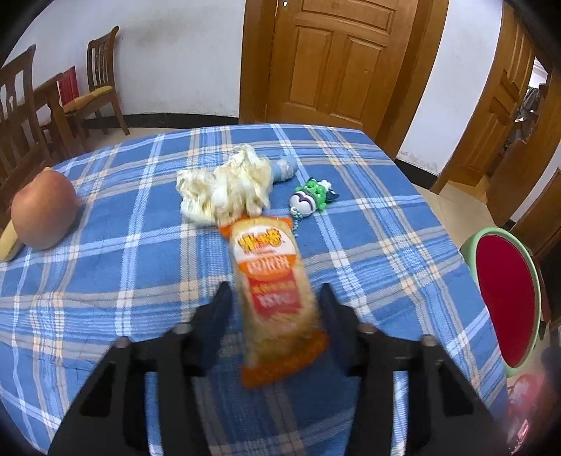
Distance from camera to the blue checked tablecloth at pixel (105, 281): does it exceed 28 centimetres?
no
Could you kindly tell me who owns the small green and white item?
Sorry, I can't tell from the photo.
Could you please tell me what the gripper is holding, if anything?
Nothing that I can see.
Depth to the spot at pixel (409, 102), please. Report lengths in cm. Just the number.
82.6
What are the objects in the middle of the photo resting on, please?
A table with a plaid cloth.
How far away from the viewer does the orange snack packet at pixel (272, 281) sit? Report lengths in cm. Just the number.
11.0
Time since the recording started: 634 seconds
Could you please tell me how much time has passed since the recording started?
It has been 634 seconds since the recording started.
